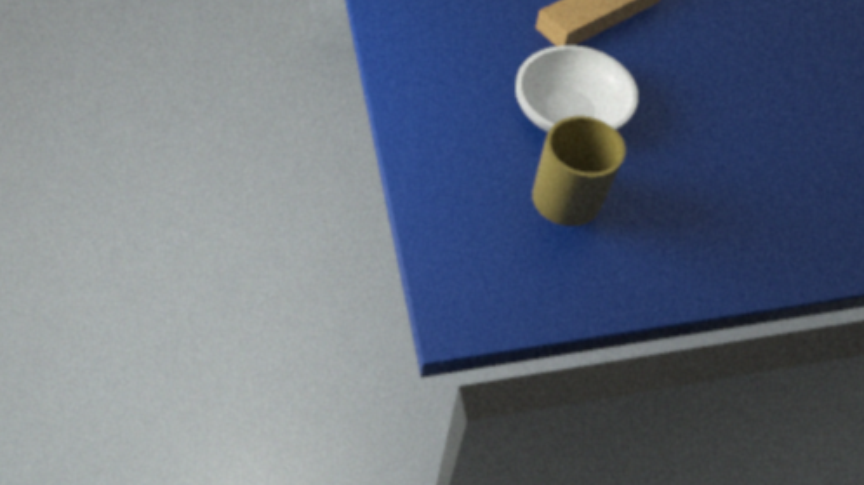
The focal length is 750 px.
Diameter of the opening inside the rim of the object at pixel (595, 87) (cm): 11.7
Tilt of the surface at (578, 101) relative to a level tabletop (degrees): 1
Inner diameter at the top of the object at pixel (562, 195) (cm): 6.4
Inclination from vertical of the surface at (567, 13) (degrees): 90
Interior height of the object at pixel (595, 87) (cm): 3.1
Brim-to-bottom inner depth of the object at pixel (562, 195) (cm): 7.8
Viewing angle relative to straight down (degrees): 32
